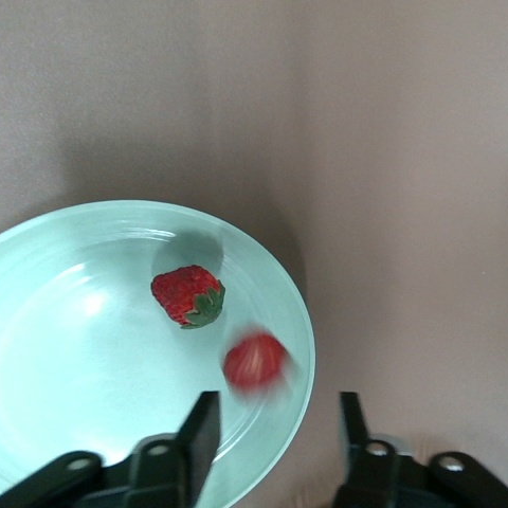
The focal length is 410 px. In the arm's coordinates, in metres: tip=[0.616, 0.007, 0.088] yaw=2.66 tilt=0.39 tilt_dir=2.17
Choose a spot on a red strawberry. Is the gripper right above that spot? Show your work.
Red strawberry: pixel (189, 293)
Spot straight below the gripper: (234, 323)
Error right in the image ≈ -0.026 m
Error up in the image ≈ 0.033 m
Image right, in the arm's axes = (cos(yaw), sin(yaw)) = (cos(2.66), sin(2.66)) = (-0.886, 0.463)
Image up, in the arm's axes = (-sin(yaw), cos(yaw)) = (-0.463, -0.886)
Move = error right × image right + error up × image up = -0.026 × (-0.886, 0.463) + 0.033 × (-0.463, -0.886) = (0.008, -0.041) m
Goal = tip + move = (0.616, 0.007) + (0.008, -0.041) = (0.624, -0.034) m
Length of the move = √(0.008² + (-0.041)²) = 0.042 m
Lined up (within 0.02 m)? 0.042 ≥ 0.02, so no
